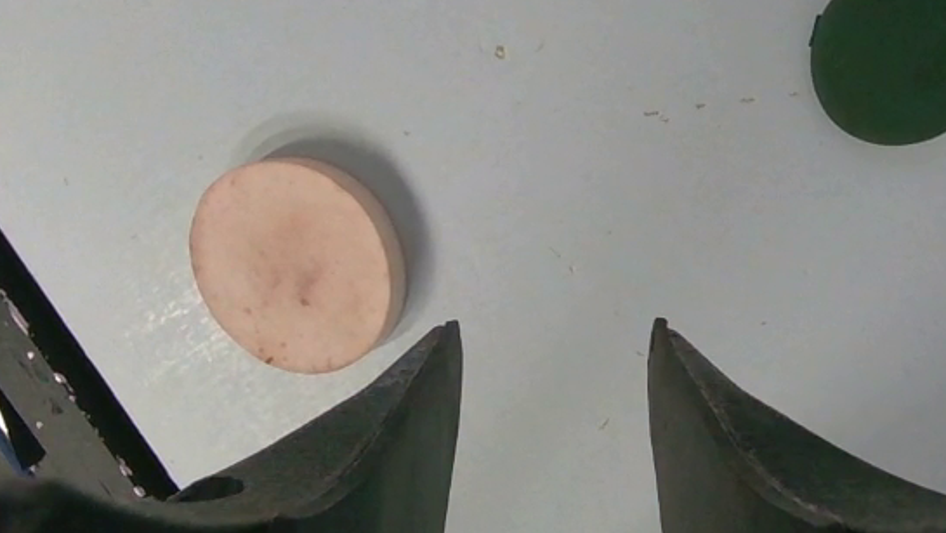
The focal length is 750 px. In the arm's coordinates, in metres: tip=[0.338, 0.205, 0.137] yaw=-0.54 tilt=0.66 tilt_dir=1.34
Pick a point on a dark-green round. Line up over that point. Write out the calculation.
Dark-green round: at (903, 46)
Spot straight below the gripper: (635, 213)
Error right in the picture ≈ 0.079 m
Error up in the picture ≈ 0.058 m
Picture right, in the arm's axes = (cos(yaw), sin(yaw)) = (cos(-0.54), sin(-0.54)) = (0.858, -0.514)
Picture up, in the arm's axes = (-sin(yaw), cos(yaw)) = (0.514, 0.858)
Move = error right * picture right + error up * picture up = 0.079 * (0.858, -0.514) + 0.058 * (0.514, 0.858) = (0.098, 0.009) m
Goal = tip + move = (0.338, 0.205) + (0.098, 0.009) = (0.436, 0.214) m
Length of the move = sqrt(0.098^2 + 0.009^2) = 0.098 m
Already lined up (within 0.02 m)? 0.098 >= 0.02, so no
